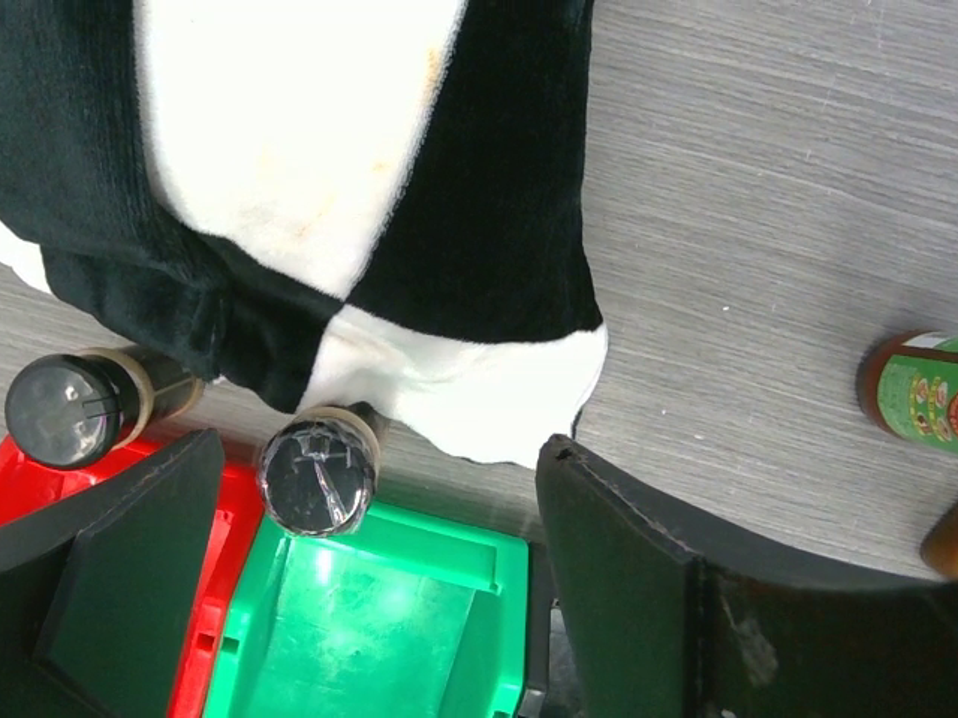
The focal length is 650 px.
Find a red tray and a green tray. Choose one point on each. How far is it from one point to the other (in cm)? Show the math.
Red tray: pixel (17, 485), depth ≈ 28.8 cm
Green tray: pixel (373, 628), depth ≈ 33.5 cm
Offset across the image ≈ 17.9 cm
Depth offset = 33.5 - 28.8 = 4.7 cm
Straight-line distance = √(offset across the image² + depth offset²) = √(17.9² + 4.7²) = 18.5 cm
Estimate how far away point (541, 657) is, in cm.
26.4
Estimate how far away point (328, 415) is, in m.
0.236
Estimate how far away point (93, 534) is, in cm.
8.7
